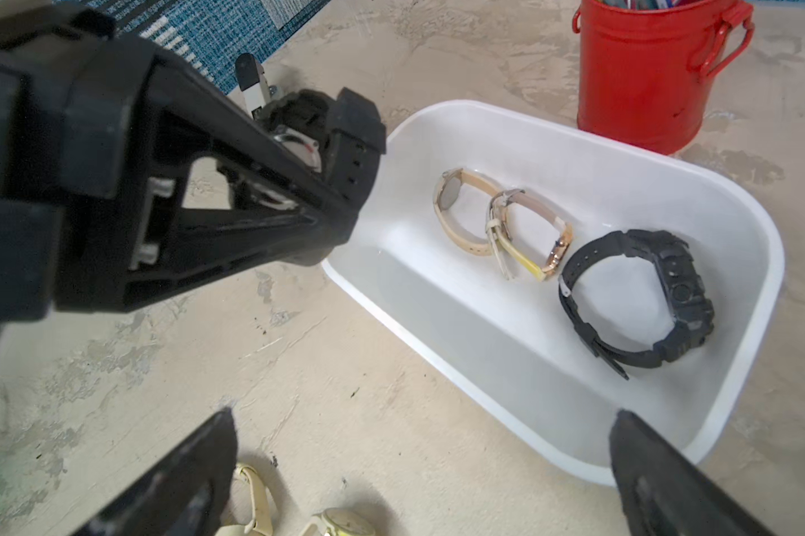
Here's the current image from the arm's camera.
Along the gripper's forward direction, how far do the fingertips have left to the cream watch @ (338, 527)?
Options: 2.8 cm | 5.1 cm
5.1 cm
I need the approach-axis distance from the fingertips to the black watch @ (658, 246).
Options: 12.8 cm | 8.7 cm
12.8 cm
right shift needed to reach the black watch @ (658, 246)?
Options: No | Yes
Yes
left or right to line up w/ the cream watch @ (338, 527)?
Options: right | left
left
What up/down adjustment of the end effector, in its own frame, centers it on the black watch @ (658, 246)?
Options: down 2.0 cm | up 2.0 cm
down 2.0 cm
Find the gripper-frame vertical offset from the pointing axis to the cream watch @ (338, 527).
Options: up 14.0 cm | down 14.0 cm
down 14.0 cm
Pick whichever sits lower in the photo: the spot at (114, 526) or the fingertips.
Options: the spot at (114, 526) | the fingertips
the spot at (114, 526)
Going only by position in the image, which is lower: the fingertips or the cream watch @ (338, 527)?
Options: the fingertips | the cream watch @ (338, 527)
the cream watch @ (338, 527)
